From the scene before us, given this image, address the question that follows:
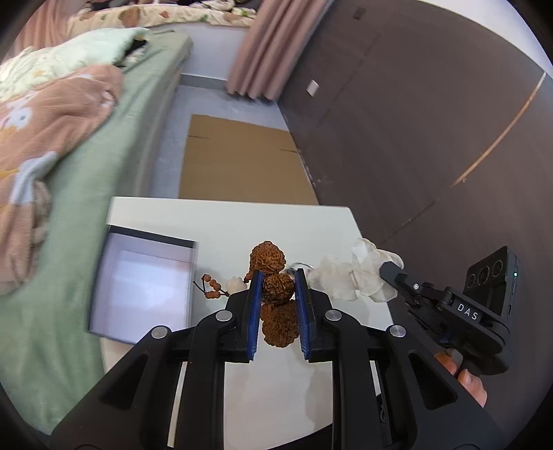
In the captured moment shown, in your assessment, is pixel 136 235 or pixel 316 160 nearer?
pixel 136 235

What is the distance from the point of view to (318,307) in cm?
8.9

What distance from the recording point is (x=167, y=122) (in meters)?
1.017

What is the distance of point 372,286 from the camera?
0.596ft

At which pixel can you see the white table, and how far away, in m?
(242, 222), 0.325 m

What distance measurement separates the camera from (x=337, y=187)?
0.988 metres

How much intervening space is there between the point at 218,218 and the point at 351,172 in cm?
76.5

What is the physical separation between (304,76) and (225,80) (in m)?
0.621

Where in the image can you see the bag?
(349, 277)

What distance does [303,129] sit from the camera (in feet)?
4.132

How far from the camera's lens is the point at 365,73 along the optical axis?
77.2 centimetres

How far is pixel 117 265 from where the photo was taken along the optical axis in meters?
0.207

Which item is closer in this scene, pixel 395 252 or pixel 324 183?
pixel 395 252

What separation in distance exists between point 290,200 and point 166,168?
2.018 feet

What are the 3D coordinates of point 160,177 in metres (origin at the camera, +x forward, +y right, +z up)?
(0.823, -0.512, 0.198)

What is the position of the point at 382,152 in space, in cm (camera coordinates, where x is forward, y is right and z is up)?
(74.4, 42.5, 27.8)

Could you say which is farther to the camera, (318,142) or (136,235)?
(318,142)

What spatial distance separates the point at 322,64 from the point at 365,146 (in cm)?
71.4

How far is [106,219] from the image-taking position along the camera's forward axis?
0.241m

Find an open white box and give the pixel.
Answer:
(145,287)
